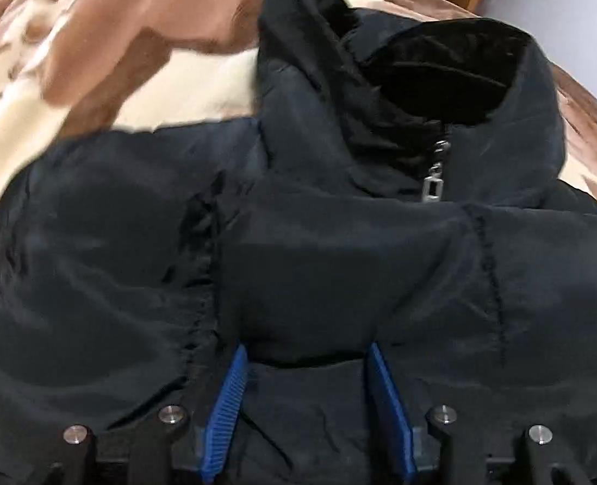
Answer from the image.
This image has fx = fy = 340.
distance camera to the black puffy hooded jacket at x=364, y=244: 12.4 centimetres
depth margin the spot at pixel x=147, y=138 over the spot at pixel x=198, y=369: 5.7 centimetres
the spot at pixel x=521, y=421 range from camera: 9.5 centimetres
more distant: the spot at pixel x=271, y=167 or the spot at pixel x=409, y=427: The spot at pixel x=271, y=167
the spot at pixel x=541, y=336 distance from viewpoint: 11.5 centimetres
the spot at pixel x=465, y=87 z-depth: 18.2 centimetres
